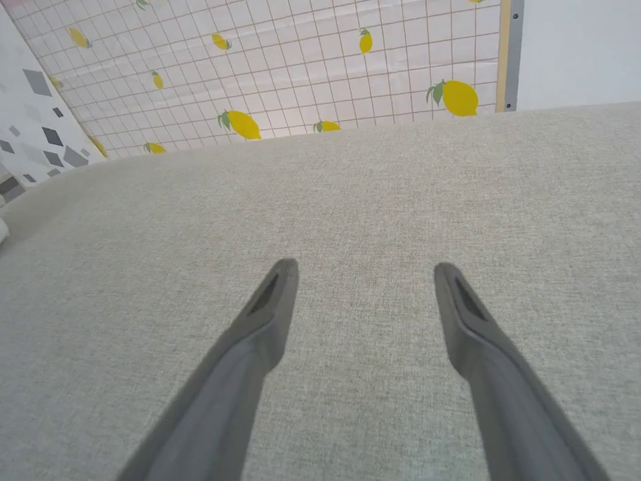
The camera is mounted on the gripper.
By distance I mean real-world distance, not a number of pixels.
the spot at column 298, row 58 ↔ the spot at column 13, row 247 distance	70.5 cm
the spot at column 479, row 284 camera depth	17.2 cm
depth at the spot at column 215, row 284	22.7 cm
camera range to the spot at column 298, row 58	83.4 cm
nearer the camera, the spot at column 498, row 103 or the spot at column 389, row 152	the spot at column 389, row 152
